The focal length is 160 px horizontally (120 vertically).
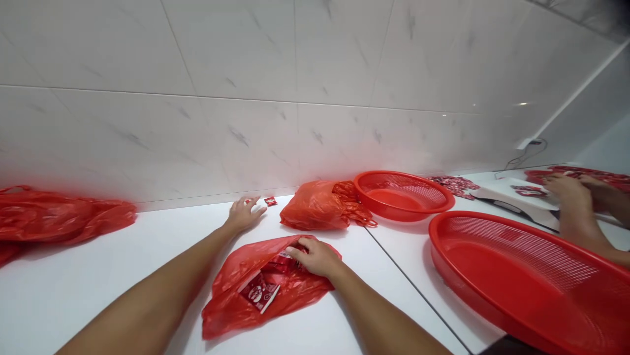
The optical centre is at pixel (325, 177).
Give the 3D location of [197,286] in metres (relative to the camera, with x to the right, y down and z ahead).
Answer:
(-0.227, 0.257, 0.276)

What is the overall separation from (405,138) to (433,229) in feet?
1.702

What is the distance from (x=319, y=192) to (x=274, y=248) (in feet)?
0.713

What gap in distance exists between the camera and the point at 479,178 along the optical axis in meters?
1.067

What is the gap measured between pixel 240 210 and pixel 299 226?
202 mm

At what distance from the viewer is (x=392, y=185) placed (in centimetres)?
81.1

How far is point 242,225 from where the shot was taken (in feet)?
1.436

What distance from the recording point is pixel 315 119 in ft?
1.680

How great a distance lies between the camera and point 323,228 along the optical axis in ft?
1.529

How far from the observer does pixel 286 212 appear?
1.458ft

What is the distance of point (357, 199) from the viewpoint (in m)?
0.625

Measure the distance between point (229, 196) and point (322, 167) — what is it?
39.6cm

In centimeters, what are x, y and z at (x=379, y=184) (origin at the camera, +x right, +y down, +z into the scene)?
(29.1, 4.8, 82.4)

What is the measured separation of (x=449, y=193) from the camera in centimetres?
56.0

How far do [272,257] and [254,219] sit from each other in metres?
0.191

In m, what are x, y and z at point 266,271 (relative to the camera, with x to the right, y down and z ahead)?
(-0.132, 0.282, 0.350)

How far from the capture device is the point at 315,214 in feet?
1.374

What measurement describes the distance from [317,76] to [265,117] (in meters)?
0.209
